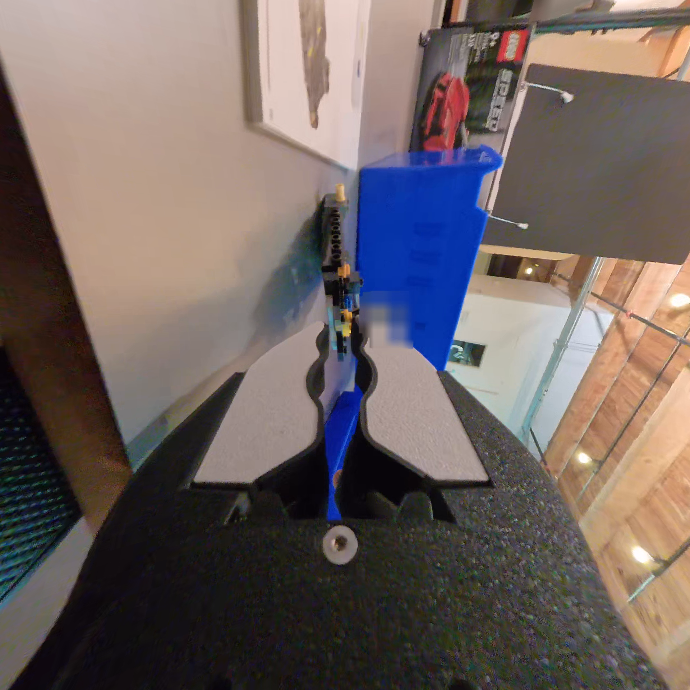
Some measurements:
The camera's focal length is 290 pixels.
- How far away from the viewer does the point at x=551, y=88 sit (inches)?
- 19.2 in
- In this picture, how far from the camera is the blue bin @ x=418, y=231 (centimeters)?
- 24.1 cm
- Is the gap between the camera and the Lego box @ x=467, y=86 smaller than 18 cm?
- Nope
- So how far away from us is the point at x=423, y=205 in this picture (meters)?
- 0.228 m
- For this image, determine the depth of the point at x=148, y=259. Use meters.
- 0.073 m
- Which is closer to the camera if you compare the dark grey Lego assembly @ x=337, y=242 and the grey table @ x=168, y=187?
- The grey table
